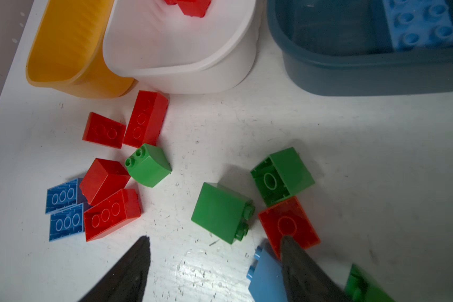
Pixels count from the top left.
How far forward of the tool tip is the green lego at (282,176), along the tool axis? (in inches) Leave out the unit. 1.7
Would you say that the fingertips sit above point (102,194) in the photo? no
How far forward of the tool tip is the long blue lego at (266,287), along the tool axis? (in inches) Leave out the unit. 0.3
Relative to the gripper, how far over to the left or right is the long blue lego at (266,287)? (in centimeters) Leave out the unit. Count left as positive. -3.7
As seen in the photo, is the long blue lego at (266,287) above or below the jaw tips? below
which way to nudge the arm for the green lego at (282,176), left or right right
